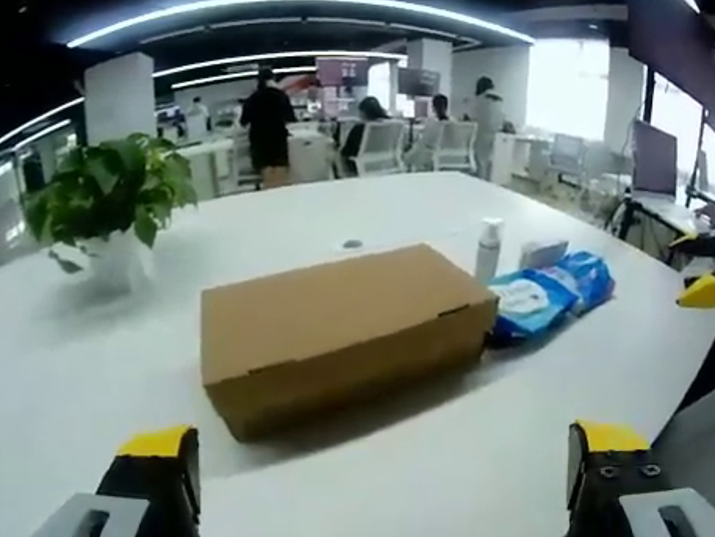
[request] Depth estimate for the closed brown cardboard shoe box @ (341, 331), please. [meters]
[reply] 0.288 m
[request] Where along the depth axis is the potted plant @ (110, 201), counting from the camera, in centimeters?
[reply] 42.8 cm
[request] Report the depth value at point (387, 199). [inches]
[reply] 37.9 in
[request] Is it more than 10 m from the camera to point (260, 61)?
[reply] no
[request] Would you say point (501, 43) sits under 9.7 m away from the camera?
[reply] yes
